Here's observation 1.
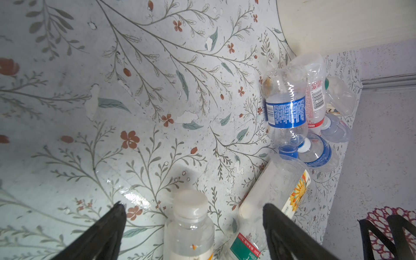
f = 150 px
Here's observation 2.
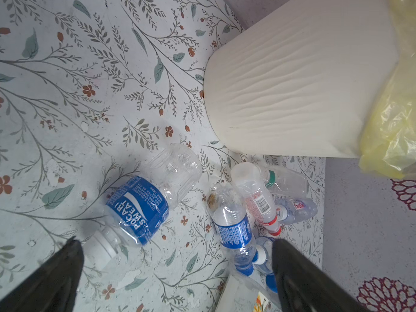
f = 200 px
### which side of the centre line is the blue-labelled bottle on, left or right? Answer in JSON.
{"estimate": "left"}

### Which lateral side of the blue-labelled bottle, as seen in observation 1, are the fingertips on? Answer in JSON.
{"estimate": "left"}

